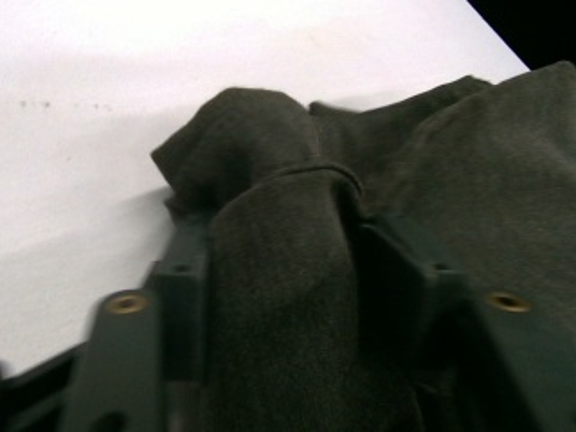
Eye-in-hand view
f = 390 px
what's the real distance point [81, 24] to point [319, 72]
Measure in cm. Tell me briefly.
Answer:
Point [81, 24] and point [319, 72] sit about 11.1 centimetres from each other.
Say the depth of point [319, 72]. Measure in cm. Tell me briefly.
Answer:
Measured from the camera, point [319, 72] is 20.0 centimetres away.
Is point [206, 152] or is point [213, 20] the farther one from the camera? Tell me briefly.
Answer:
In this photo, of point [206, 152] and point [213, 20], the more distant one is point [213, 20].
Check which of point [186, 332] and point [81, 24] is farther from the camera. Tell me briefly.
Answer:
When point [186, 332] and point [81, 24] are compared by camera distance, the farther is point [81, 24].
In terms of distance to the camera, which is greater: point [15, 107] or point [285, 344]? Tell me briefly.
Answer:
Of point [15, 107] and point [285, 344], the one farther from the camera is point [15, 107].
